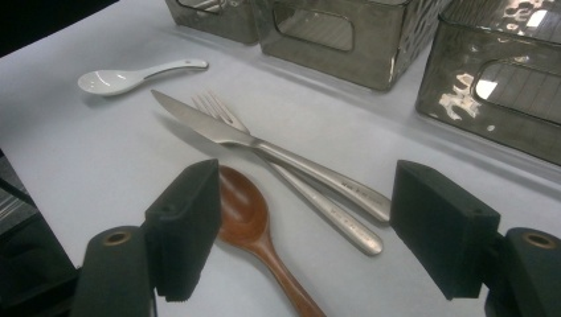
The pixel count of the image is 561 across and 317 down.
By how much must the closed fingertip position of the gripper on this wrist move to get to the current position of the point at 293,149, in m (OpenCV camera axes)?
(0.001, -0.013, 0.117)

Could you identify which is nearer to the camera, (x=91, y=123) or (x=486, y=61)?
(x=486, y=61)

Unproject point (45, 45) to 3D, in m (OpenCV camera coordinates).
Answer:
(-0.340, -0.165, 0.415)

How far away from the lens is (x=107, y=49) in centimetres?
38.1

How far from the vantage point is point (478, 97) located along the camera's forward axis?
0.185m

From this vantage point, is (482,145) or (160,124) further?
(160,124)

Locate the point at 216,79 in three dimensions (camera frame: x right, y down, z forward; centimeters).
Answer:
(-6.7, -8.3, 30.3)

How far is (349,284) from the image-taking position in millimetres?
163

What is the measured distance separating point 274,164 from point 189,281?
0.148 meters

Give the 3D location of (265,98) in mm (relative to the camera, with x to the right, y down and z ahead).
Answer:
(-14, -57, 272)

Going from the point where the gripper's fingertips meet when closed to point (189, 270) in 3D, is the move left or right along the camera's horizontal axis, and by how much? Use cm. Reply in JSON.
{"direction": "left", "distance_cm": 3.1}

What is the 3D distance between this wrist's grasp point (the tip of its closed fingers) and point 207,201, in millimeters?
42

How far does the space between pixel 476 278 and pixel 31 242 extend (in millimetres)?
361

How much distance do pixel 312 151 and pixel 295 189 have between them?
0.121ft

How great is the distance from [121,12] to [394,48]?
1.425ft

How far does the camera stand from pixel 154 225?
0.217 ft

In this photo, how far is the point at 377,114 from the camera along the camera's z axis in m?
0.238

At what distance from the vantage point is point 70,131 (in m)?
0.286

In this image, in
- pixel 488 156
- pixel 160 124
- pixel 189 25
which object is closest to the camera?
pixel 488 156

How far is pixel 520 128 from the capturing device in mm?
182

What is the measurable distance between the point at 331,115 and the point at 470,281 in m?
0.188

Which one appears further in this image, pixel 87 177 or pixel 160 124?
pixel 160 124

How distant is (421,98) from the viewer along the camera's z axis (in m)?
0.218

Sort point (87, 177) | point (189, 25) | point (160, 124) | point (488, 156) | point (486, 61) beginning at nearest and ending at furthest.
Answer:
point (486, 61) < point (488, 156) < point (87, 177) < point (160, 124) < point (189, 25)

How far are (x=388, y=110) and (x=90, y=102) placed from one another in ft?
1.005

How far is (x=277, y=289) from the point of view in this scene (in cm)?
16.6

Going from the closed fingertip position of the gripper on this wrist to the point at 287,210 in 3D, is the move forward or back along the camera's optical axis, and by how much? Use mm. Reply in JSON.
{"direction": "forward", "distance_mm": 85}
